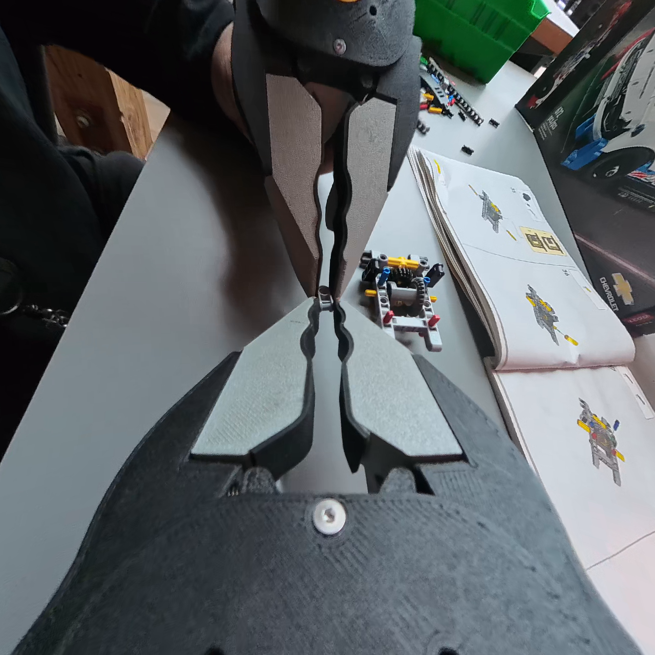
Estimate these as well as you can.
what is distance between the dark product box at 602,198 and the open instruction booklet at 524,269
(Unit: cm) Answer in a sentence.
Answer: The distance is about 19.0 centimeters.
Compare the depth of the open instruction booklet at 524,269 and the dark product box at 602,198. Which is farther? Tell me briefly.
Answer: Farther: the dark product box
What's the 3D distance the point at 76,183 to the printed box at 602,117? (Unit: cm) Answer in a sentence.
Answer: The distance is about 60.6 centimeters.
depth from camera for the point at 605,349
(Unit: cm) Answer in a sentence.
Answer: It's roughly 26.0 centimeters from the lens.
